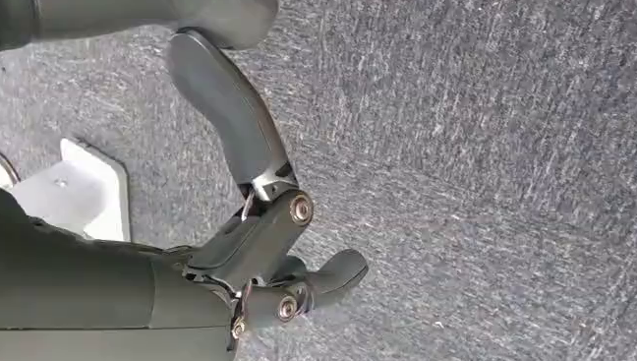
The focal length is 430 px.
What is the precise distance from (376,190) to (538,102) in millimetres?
277

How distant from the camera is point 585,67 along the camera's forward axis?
538 mm

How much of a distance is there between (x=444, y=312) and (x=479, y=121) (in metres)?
0.342

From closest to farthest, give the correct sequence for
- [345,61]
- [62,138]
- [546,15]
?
[546,15], [345,61], [62,138]

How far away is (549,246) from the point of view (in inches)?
24.79

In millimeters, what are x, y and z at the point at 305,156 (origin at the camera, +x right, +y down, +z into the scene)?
(-26, -44, 804)

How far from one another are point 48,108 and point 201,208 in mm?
670

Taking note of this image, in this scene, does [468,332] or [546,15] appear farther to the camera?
[468,332]

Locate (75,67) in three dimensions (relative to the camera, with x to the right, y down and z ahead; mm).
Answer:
(-669, -312, 1120)

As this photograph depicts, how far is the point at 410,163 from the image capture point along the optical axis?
69.8 centimetres

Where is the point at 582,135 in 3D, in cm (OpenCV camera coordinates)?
(32.9, -5.6, 56.3)

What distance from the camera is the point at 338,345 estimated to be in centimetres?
93.1

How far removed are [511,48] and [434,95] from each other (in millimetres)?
114

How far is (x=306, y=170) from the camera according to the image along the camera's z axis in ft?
2.684

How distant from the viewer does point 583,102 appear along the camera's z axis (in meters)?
0.551

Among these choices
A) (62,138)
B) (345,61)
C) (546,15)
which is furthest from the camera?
(62,138)

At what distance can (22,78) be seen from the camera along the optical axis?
128.5 centimetres

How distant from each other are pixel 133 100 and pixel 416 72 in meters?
0.726

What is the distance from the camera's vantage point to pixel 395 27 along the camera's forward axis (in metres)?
0.637

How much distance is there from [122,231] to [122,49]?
0.542m

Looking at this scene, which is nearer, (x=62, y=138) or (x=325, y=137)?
(x=325, y=137)

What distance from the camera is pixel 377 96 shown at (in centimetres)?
68.8
